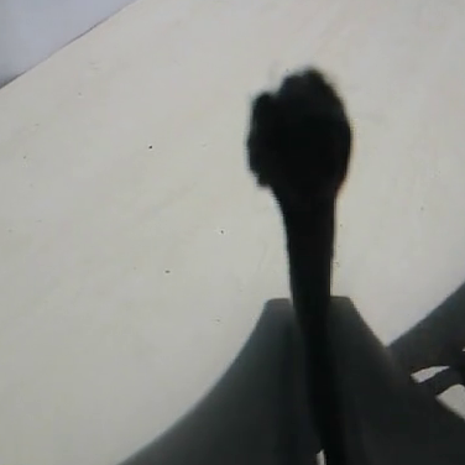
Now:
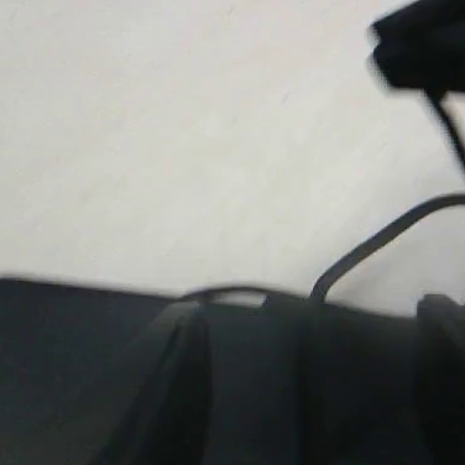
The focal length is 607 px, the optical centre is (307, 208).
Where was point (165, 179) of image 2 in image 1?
[109, 352]
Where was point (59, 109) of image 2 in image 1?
out of view
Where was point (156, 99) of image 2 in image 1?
[87, 262]
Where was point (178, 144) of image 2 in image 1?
[119, 307]
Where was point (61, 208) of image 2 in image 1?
out of view
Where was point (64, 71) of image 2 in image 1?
out of view
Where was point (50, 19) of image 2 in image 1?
out of view
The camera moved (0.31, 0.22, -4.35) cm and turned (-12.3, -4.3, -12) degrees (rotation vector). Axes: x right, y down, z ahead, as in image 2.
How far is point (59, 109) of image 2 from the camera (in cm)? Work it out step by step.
Same point in image 1: out of view, so can't triangulate
Depth: about 38.2 cm
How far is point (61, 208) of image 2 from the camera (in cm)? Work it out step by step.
Same point in image 1: out of view, so can't triangulate
Depth: about 34.5 cm
